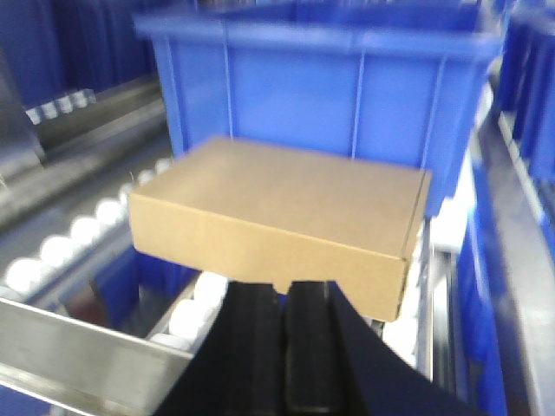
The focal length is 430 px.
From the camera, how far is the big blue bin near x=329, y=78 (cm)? Looks like 39.8cm.
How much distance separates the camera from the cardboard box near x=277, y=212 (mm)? The depth is 325mm.
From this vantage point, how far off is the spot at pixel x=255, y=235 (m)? Roughly 0.313m from the viewpoint.
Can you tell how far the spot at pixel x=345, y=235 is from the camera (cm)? About 29.8cm from the camera.
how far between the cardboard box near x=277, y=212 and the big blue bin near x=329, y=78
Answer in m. Around 0.149m, point to point.
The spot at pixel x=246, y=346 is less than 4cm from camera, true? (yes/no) no
